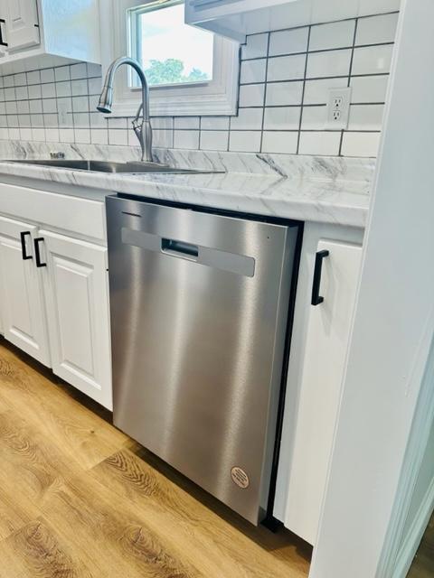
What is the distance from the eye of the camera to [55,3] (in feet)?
5.32

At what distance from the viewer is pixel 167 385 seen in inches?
40.6

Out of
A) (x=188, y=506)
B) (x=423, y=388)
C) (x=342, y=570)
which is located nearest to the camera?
(x=423, y=388)

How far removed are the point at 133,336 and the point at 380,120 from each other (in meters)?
0.92

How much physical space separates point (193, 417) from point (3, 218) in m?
1.10

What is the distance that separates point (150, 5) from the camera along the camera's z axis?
1.58 meters

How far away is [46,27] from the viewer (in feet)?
5.30

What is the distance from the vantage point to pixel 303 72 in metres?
1.22

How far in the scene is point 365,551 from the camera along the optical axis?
66cm

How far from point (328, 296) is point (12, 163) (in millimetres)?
1320

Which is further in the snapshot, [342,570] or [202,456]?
[202,456]

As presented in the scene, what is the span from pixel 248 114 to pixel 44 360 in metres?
1.19

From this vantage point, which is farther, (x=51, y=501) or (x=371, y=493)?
(x=51, y=501)

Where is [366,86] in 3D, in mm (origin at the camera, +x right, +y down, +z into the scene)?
(425, -577, 1117)

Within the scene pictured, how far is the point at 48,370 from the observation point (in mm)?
1696

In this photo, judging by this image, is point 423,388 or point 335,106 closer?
point 423,388

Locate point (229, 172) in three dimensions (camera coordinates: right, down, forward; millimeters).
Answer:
(44, -418, 1413)

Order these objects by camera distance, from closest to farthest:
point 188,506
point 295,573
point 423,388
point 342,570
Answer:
1. point 423,388
2. point 342,570
3. point 295,573
4. point 188,506

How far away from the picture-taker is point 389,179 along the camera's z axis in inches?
19.7

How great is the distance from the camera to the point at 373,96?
1111mm

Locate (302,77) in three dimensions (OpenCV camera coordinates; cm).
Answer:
(27, -66, 123)

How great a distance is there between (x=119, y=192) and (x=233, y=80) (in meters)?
0.65

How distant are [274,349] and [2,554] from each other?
82cm
